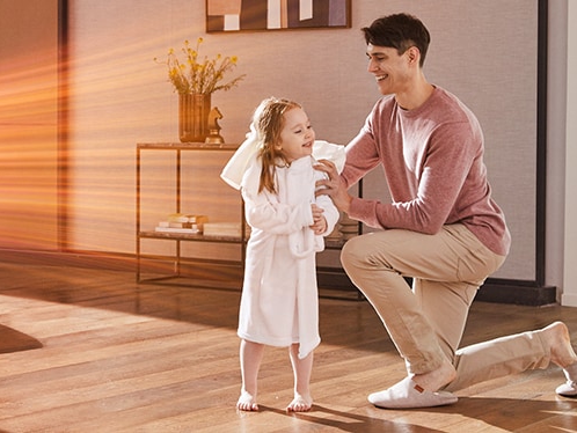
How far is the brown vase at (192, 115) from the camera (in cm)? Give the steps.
Opposite edges: (194, 93), (194, 142)
Physical span ≈ 27.2 cm
Apparent span = 142 − 93 = 49 px
Focal length ≈ 1260 px
Depth = focal length × physical span / apparent span = 1260 × 27.2 / 49 = 699.4 cm
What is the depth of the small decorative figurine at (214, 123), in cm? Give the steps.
Opposite edges: (215, 106), (214, 144)
Physical span ≈ 21.0 cm
Apparent span = √((215 − 214)² + (144 − 106)²) = 38 px
Depth = focal length × physical span / apparent span = 1260 × 21.0 / 38 = 696.3 cm
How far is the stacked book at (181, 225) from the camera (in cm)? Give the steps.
Opposite edges: (158, 222), (204, 225)
Physical span ≈ 26.0 cm
Apparent span = √((204 − 158)² + (225 − 222)²) = 46 px
Depth = focal length × physical span / apparent span = 1260 × 26.0 / 46 = 712.2 cm
